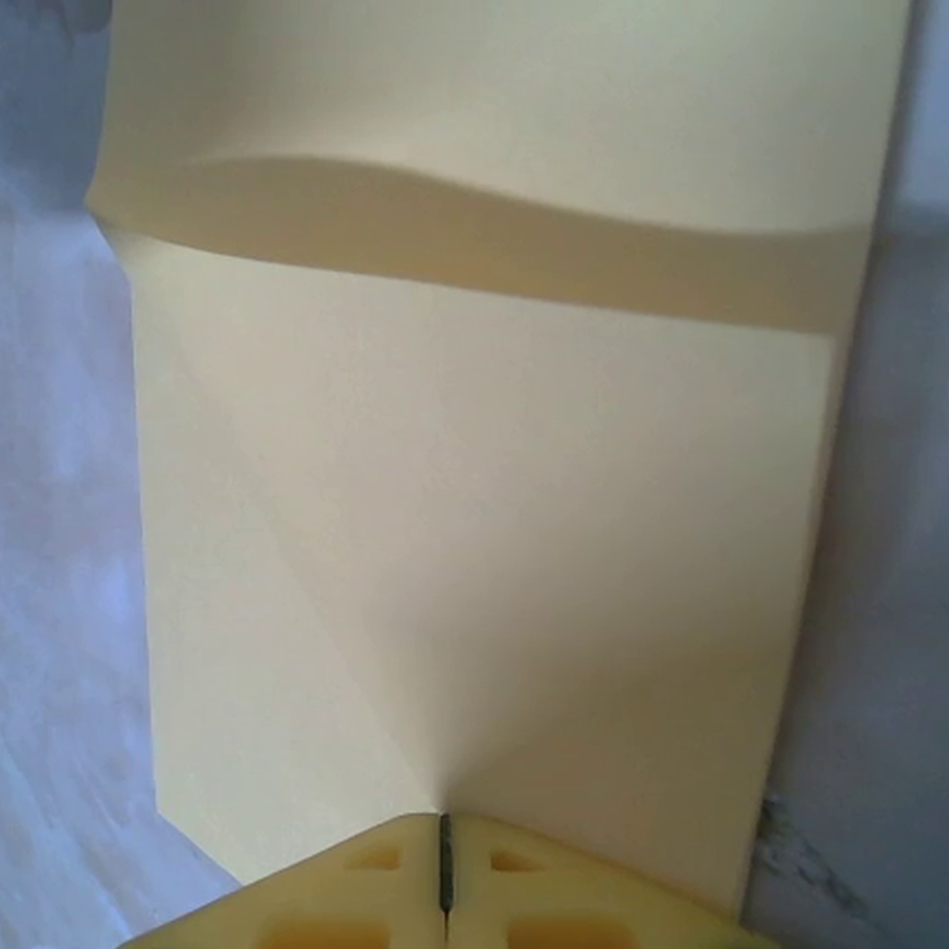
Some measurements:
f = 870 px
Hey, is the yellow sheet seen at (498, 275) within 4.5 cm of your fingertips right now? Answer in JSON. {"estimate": false}
